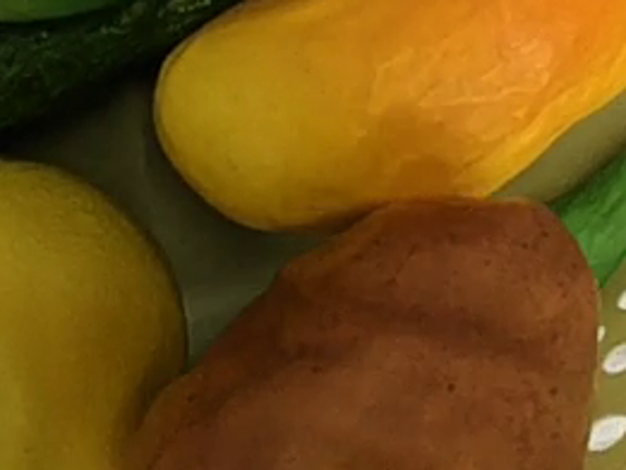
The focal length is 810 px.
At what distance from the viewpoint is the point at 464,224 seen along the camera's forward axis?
9.6 centimetres

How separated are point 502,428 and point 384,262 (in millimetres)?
24

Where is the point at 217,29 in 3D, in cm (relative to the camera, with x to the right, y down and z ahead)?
(-1.6, -3.4, 13.3)

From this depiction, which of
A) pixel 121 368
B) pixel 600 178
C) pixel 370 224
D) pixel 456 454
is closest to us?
pixel 456 454

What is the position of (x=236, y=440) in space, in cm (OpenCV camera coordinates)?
(-0.8, 2.1, 8.3)

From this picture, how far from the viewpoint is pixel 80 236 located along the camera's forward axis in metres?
0.13

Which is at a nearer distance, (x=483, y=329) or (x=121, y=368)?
(x=483, y=329)

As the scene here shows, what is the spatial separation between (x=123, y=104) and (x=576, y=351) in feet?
0.36

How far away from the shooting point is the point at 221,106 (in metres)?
0.13

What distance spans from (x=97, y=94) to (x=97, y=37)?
0.03 m

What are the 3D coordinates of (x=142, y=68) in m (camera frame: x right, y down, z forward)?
(-0.035, -0.034, 0.162)

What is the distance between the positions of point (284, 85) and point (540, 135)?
4.5 cm

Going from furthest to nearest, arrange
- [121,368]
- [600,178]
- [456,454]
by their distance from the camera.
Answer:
1. [600,178]
2. [121,368]
3. [456,454]

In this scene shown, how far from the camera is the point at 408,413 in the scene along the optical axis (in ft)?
0.27

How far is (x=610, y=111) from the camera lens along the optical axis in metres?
0.18

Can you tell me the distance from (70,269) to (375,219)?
0.05 metres

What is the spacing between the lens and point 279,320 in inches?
3.72

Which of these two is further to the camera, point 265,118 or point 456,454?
point 265,118

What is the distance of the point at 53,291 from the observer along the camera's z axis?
121 millimetres

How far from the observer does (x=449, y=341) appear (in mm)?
87

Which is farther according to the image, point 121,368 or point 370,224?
point 121,368

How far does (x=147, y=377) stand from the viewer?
0.13 metres

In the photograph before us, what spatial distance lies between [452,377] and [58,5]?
9.2 centimetres
